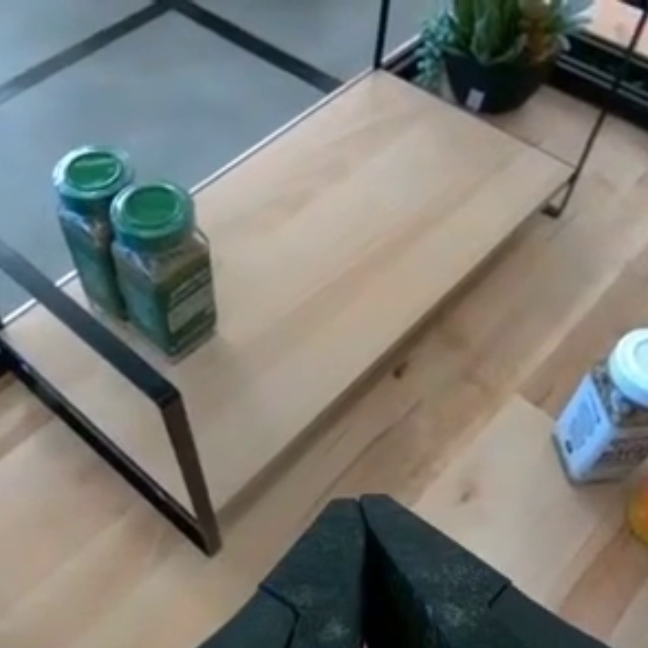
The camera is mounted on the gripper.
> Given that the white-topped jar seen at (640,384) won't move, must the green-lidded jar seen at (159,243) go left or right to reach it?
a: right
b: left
a
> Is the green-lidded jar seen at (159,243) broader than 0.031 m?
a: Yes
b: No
a
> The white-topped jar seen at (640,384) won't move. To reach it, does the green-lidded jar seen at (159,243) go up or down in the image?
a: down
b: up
a
